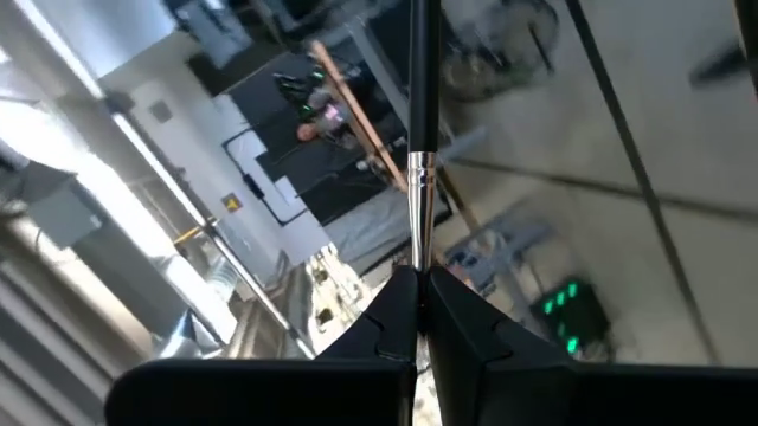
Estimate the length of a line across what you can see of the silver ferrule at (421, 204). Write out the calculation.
Actual size ≈ 3.1 cm
Endpoints: (421, 152), (421, 271)
Size in pixels = 271 - 152 = 119 px
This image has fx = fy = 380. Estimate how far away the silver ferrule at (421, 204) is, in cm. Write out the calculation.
Depth = focal length × actual size / size in pixels = 380 × 3.1 / 119 = 9.9 cm
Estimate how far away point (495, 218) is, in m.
3.73
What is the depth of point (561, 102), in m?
2.02
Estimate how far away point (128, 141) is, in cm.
309.1
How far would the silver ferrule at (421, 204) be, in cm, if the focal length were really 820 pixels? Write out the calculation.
Depth = focal length × actual size / size in pixels = 820 × 3.1 / 119 = 21.4 cm
